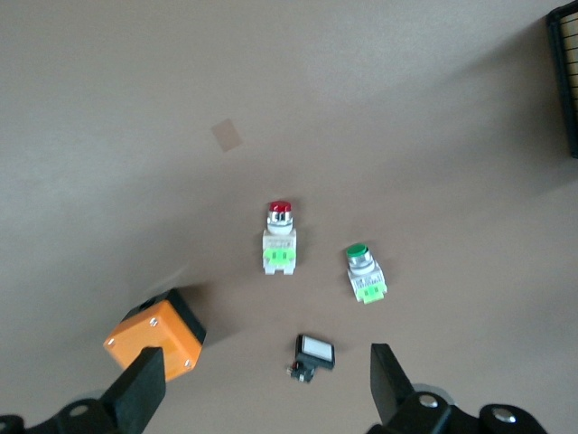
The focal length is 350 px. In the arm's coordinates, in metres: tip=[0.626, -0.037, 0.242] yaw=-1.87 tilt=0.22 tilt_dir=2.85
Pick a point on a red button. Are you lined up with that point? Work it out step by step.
Red button: at (280, 239)
Spot straight below the gripper: (280, 215)
Gap right in the image ≈ -0.001 m
Gap up in the image ≈ -0.027 m
Image right, in the arm's axes = (cos(yaw), sin(yaw)) = (cos(-1.87), sin(-1.87)) = (-0.295, -0.956)
Image up, in the arm's axes = (-sin(yaw), cos(yaw)) = (0.956, -0.295)
Move = gap right · image right + gap up · image up = -0.001 · (-0.295, -0.956) + (-0.027) · (0.956, -0.295) = (-0.026, 0.009) m
New position = tip + move = (0.626, -0.037) + (-0.026, 0.009) = (0.600, -0.028) m
Length of the move = √((-0.026)² + 0.009²) = 0.028 m
Lined up (within 0.02 m)? 0.028 ≥ 0.02, so no
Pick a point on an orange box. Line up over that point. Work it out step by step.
Orange box: at (156, 335)
Spot straight below the gripper: (280, 215)
Gap right in the image ≈ -0.137 m
Gap up in the image ≈ -0.120 m
Image right, in the arm's axes = (cos(yaw), sin(yaw)) = (cos(-1.87), sin(-1.87)) = (-0.295, -0.956)
Image up, in the arm's axes = (-sin(yaw), cos(yaw)) = (0.956, -0.295)
Move = gap right · image right + gap up · image up = -0.137 · (-0.295, -0.956) + (-0.120) · (0.956, -0.295) = (-0.074, 0.166) m
New position = tip + move = (0.626, -0.037) + (-0.074, 0.166) = (0.552, 0.129) m
Length of the move = √((-0.074)² + 0.166²) = 0.182 m
Lined up to begin with (within 0.02 m)? 0.182 ≥ 0.02, so no
